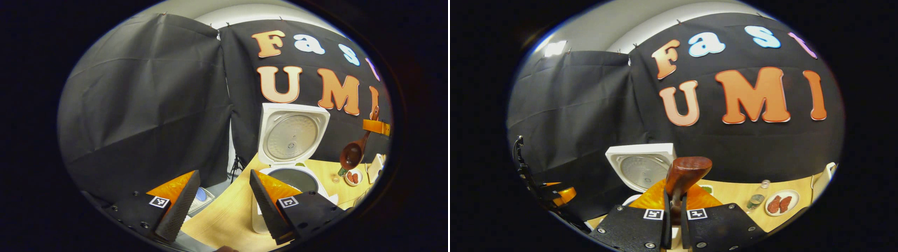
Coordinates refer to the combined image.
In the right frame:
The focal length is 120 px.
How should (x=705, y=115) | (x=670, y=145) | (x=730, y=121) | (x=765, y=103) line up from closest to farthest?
(x=670, y=145) → (x=765, y=103) → (x=730, y=121) → (x=705, y=115)

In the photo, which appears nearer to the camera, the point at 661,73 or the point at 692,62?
the point at 692,62

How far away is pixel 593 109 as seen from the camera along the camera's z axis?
0.713m

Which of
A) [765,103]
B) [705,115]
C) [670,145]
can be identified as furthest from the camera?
[705,115]

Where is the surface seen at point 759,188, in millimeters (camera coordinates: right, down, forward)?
(457, 375, 388)

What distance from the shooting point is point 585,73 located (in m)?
0.653

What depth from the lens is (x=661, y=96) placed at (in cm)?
82.2

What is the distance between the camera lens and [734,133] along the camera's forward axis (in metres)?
0.557

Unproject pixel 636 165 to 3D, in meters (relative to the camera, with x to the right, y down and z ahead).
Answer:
(-0.116, 0.137, 0.315)

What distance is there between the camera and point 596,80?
2.414 ft

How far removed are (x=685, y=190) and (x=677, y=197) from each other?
1.5 cm

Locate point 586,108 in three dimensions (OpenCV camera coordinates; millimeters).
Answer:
(-660, -150, 672)

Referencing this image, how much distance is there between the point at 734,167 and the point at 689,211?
2.228 feet

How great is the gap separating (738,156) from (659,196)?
625 millimetres

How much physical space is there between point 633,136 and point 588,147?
413 mm

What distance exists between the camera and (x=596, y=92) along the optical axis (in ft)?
2.417

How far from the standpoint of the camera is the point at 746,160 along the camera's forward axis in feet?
1.762

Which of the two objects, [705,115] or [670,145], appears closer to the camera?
[670,145]

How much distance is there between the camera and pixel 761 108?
435 mm

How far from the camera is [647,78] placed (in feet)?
2.969

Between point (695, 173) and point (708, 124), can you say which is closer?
point (695, 173)

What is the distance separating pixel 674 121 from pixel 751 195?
28.39 inches

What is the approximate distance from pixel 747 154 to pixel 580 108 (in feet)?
3.817
